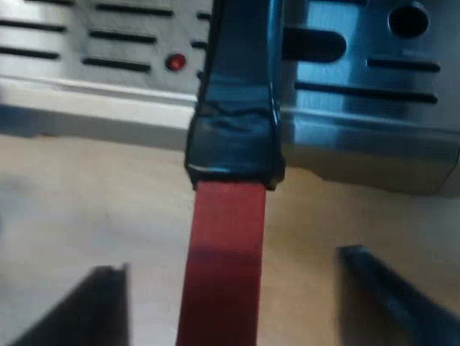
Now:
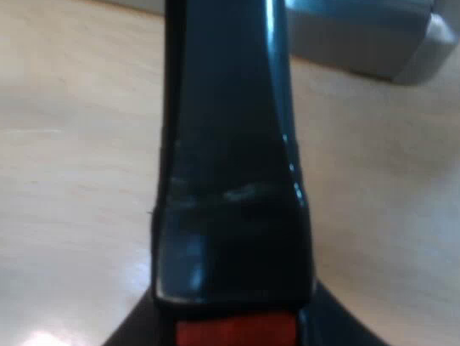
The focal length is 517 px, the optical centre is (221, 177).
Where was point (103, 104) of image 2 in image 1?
[144, 238]
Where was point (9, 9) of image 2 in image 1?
[56, 155]
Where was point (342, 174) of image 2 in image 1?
hidden
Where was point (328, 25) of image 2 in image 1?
[355, 159]
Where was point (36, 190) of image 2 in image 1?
hidden
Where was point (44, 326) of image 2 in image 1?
out of view
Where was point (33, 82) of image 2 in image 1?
[80, 222]
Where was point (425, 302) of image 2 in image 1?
out of view
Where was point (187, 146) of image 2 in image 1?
moved
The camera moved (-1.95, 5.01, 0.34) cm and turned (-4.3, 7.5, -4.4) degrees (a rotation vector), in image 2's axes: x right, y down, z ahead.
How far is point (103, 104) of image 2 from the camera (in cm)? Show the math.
In image 1: (144, 238)
Lens distortion: small
Without the rotation = (144, 238) rotated by (4.3, -7.5, 4.4) degrees = (71, 191)
Parallax in y = 191 - 104 = 87 px
Pixels from centre = 191 - 177 = 14 px
Depth = (focal length × move down - pixels from centre × move ahead) / parallax = (517 × 5.01 - 14 × 0.34) / 87 = (2590.17 - 4.76) / 87 = 2585.41 / 87 = 29.7 cm
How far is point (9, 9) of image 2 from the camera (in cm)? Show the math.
In image 1: (56, 155)
Lens distortion: small
Without the rotation = (56, 155) rotated by (4.3, -7.5, 4.4) degrees = (-20, 98)
Parallax in y = 98 - 9 = 89 px
Pixels from centre = 98 - 177 = -79 px
Depth = (focal length × move down - pixels from centre × move ahead) / parallax = (517 × 5.01 - (-79) × 0.34) / 89 = (2590.17 - (-26.86)) / 89 = 2617.03 / 89 = 29.4 cm
